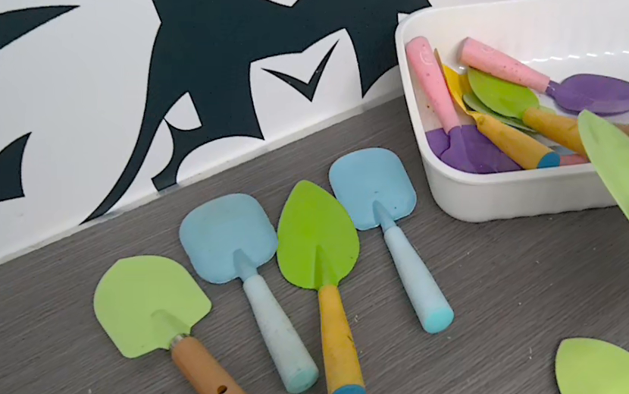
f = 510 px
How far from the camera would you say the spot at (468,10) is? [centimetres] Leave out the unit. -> 55
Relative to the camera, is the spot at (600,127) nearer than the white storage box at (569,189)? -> yes
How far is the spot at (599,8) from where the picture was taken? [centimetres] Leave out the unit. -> 54
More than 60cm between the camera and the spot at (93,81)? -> no
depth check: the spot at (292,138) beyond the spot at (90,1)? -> yes
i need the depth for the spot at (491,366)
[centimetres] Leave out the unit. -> 35
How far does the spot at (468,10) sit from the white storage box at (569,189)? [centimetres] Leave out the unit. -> 24
